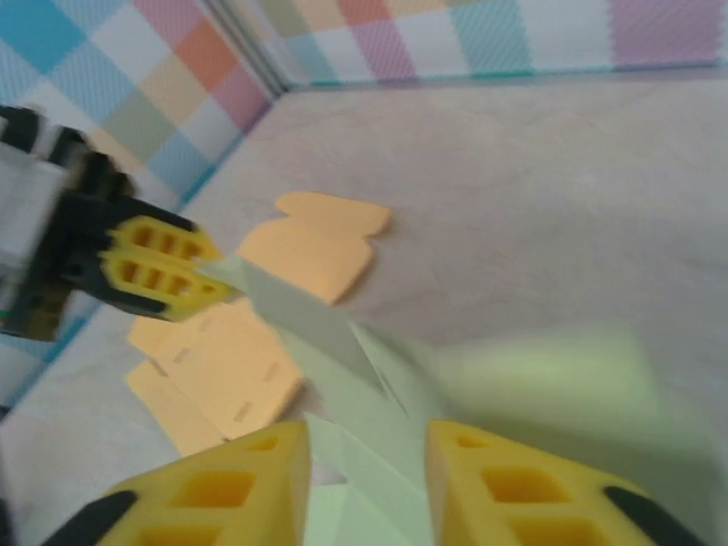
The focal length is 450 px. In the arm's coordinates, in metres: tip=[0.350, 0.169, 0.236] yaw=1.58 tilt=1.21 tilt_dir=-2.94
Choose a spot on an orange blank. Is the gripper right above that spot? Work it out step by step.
Orange blank: pixel (228, 353)
Spot straight below the gripper: below the picture
Offset right in the picture ≈ -0.275 m
Offset up in the picture ≈ 0.215 m
Picture right, in the arm's axes = (cos(yaw), sin(yaw)) = (cos(1.58), sin(1.58)) = (-0.009, 1.000)
Picture up, in the arm's axes = (-sin(yaw), cos(yaw)) = (-1.000, -0.009)
Move = offset right × picture right + offset up × picture up = -0.275 × (-0.009, 1.000) + 0.215 × (-1.000, -0.009) = (-0.213, -0.277) m
Goal = tip + move = (0.350, 0.169) + (-0.213, -0.277) = (0.137, -0.108) m
Distance to move = √((-0.213)² + (-0.277)²) = 0.349 m
Lined up (within 0.02 m)? 0.349 ≥ 0.02, so no
